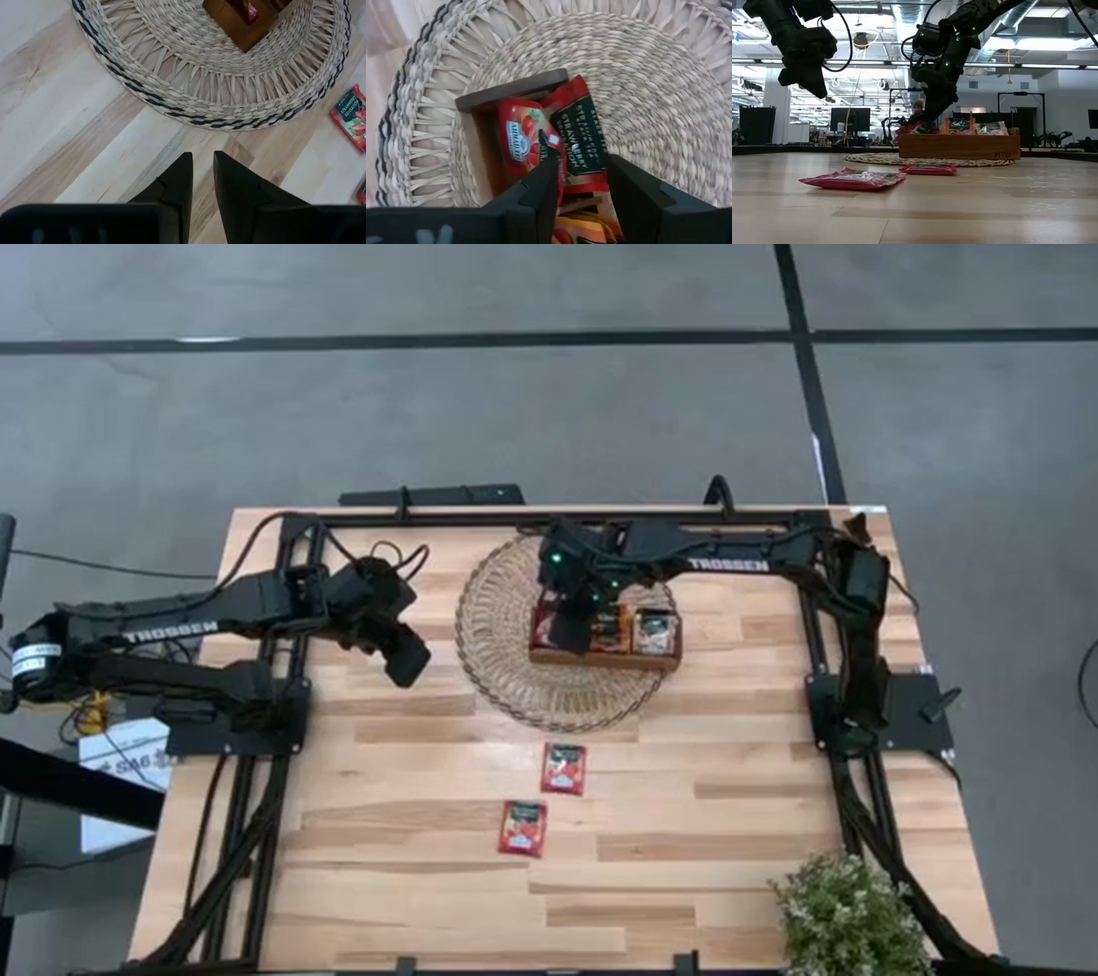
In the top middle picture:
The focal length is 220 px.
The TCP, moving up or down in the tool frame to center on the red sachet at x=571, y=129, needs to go 8 mm up.
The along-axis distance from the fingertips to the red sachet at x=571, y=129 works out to 21 mm.
